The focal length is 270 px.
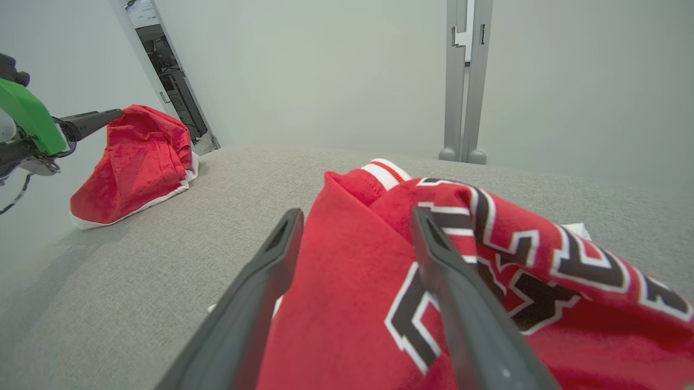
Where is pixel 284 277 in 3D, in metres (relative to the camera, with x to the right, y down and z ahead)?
(-0.020, 0.027, 0.087)

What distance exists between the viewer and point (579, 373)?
0.098 m

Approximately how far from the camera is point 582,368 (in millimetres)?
99

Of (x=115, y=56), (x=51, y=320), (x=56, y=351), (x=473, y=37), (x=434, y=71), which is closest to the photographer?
(x=56, y=351)

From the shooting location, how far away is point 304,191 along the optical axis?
34.0 cm

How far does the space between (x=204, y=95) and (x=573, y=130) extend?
1.145 metres

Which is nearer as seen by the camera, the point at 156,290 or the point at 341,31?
the point at 156,290

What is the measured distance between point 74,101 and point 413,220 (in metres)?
0.939

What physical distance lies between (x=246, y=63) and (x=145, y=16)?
500 millimetres

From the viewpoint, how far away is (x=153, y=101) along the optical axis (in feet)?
2.626

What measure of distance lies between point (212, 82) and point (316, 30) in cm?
50.9

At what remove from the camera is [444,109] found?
2.006 feet

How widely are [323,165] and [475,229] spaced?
12.71 inches

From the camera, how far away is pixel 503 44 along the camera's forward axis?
0.491 m

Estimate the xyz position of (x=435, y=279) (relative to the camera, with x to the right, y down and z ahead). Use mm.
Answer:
(27, 26, 82)

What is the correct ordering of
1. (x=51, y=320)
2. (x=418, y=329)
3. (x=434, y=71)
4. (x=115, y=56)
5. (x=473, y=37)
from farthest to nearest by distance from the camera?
(x=115, y=56) → (x=434, y=71) → (x=473, y=37) → (x=51, y=320) → (x=418, y=329)

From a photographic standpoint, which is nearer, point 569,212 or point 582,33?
point 569,212

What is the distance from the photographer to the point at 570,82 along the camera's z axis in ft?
1.532

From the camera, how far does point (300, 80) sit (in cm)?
76.8

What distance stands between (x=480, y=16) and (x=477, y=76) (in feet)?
0.347

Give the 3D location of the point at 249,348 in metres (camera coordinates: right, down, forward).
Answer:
(-0.023, 0.036, 0.063)

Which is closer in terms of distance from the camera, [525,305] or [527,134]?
[525,305]

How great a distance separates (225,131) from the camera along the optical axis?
1.087m
